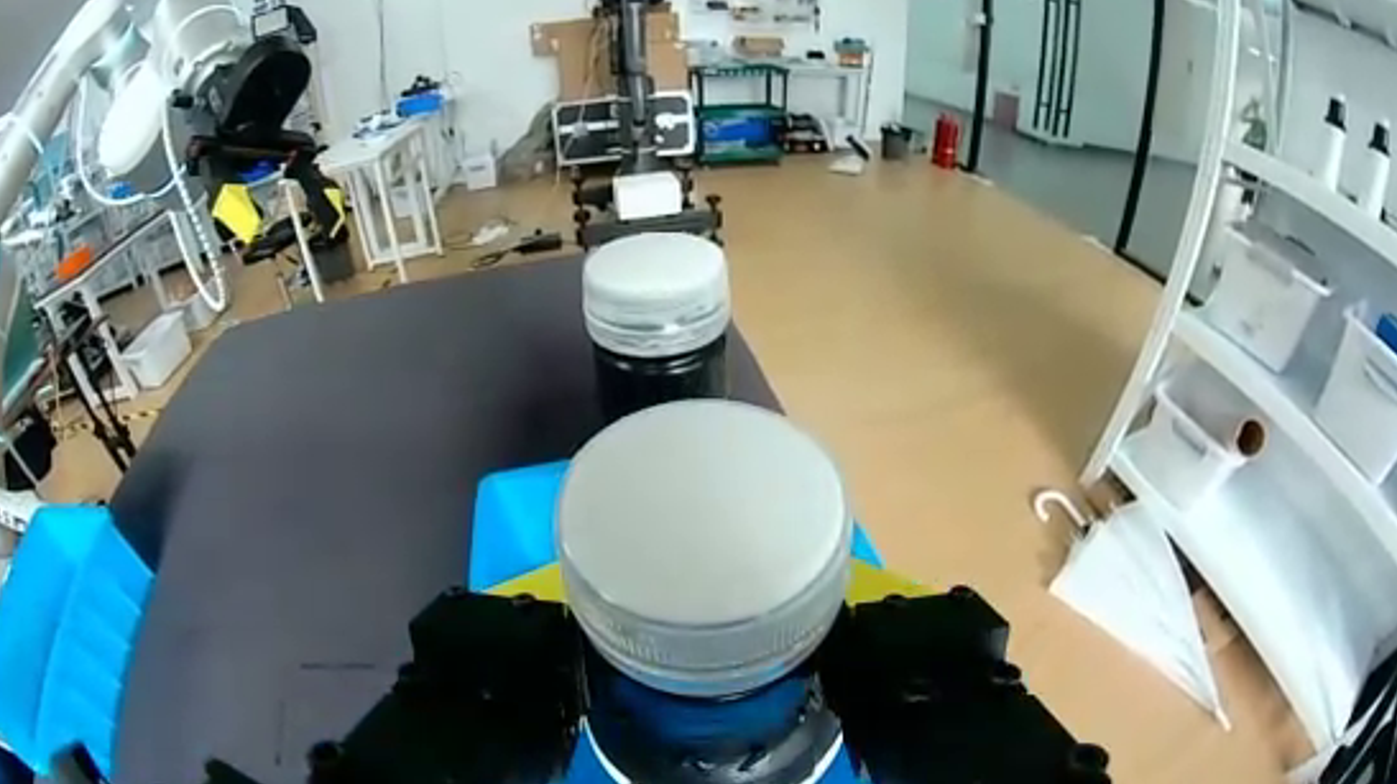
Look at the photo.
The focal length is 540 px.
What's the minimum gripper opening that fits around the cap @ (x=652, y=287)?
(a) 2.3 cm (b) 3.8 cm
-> (b)
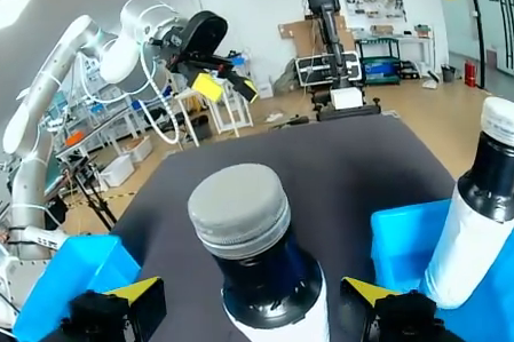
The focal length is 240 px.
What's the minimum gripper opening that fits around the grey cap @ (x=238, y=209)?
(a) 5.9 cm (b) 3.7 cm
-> (b)
